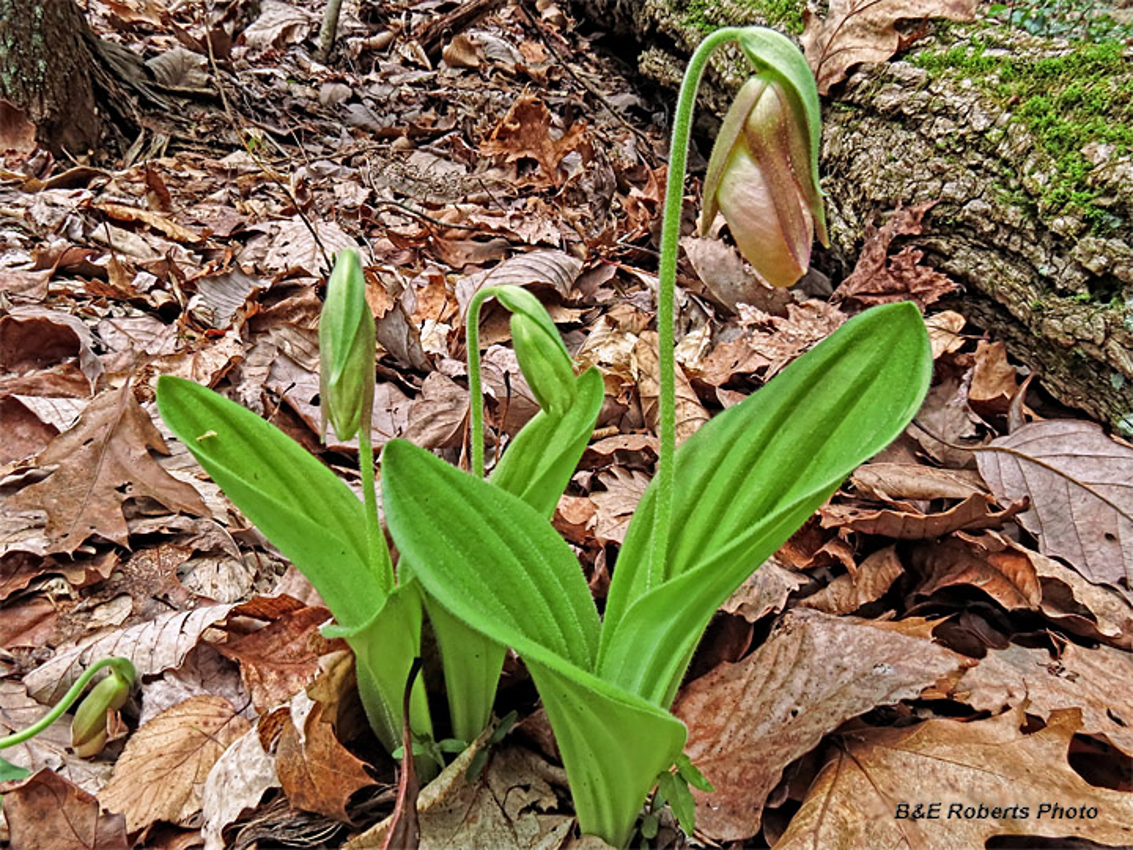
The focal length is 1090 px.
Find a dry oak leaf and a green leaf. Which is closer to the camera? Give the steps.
Dry oak leaf: at (797, 704), depth: about 31.8 cm
Green leaf: at (759, 487), depth: about 28.3 cm
Compare the depths: 28.3 < 31.8
Answer: green leaf
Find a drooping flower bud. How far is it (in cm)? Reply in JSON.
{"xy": [770, 162], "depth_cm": 24.8}
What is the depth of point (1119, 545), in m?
0.37
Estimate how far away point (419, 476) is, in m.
0.26
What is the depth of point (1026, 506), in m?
0.38
